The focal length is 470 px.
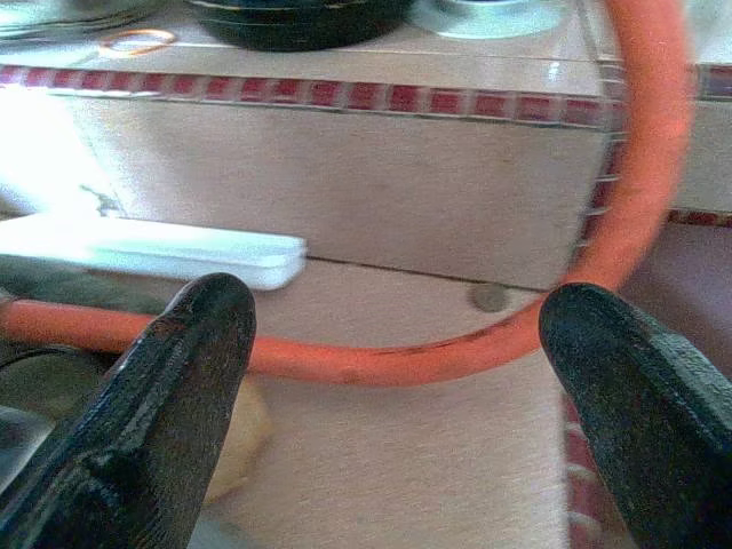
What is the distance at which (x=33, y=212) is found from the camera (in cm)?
37.0

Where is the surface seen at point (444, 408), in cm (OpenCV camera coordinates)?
(3.9, 6.9, 23.7)

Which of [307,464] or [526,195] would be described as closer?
[307,464]

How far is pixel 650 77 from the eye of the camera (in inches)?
5.37

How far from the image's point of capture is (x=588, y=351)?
8.5 cm

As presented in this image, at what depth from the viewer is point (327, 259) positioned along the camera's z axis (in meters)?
0.325

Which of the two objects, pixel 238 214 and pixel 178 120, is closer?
pixel 178 120

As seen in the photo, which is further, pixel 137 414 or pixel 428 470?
pixel 428 470

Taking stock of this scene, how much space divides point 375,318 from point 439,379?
0.083m

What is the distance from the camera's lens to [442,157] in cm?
25.4

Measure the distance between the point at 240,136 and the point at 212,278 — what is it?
0.671ft

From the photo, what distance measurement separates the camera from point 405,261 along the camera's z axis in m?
0.312

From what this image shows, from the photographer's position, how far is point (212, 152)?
0.289 meters

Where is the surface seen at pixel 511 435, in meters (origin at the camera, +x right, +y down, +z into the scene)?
(0.070, 0.079, 0.227)

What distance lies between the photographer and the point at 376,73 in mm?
268

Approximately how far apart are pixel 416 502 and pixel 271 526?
0.209ft

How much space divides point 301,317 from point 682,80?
0.211 metres
